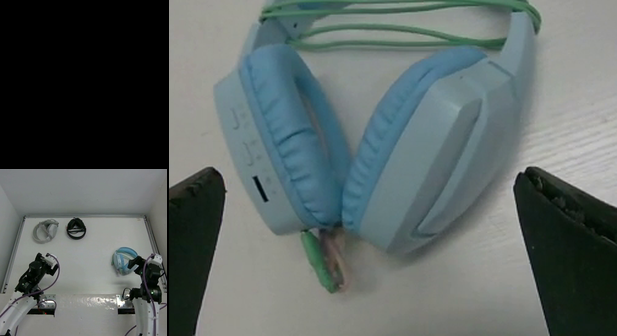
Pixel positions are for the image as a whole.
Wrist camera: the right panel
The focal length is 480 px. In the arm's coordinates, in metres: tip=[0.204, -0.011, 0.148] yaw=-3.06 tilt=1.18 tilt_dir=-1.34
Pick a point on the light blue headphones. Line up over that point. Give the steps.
Light blue headphones: at (382, 112)
Going straight down, the gripper lands at: (440, 205)
Gap right in the image ~ -0.020 m
Gap up in the image ~ 0.043 m
Image right, in the arm's axes = (cos(yaw), sin(yaw)) = (cos(-3.06), sin(-3.06)) = (-0.997, -0.082)
Image up, in the arm's axes = (-sin(yaw), cos(yaw)) = (0.082, -0.997)
Move = gap right * image right + gap up * image up = -0.020 * (-0.997, -0.082) + 0.043 * (0.082, -0.997) = (0.023, -0.041) m
Target = tip + move = (0.204, -0.011) + (0.023, -0.041) = (0.227, -0.052) m
Distance to move = sqrt(0.023**2 + (-0.041)**2) = 0.047 m
Already lined up (within 0.02 m)? 0.047 >= 0.02, so no
